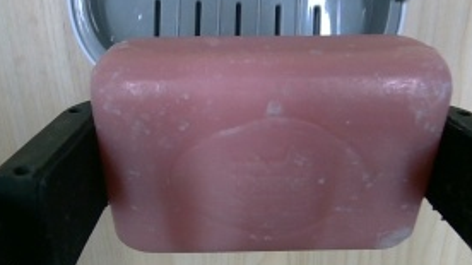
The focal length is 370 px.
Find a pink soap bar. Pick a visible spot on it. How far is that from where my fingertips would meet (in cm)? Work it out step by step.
Where the fingertips would meet: at (261, 117), depth ≈ 11.2 cm
Pink soap bar: at (269, 134), depth ≈ 7.6 cm
Ahead = object depth − fingertip depth = 7.6 − 11.2 = -3.6 cm
Right of the fingertips ≈ -0.1 cm
Down from the fingertips ≈ 0.1 cm
Total distance = √(ahead² + right² + down²) = √((-3.6)² + (-0.1)² + 0.1²) = 3.6 cm
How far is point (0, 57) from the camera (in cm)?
18.8
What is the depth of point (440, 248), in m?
0.246
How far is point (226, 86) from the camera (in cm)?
7.3
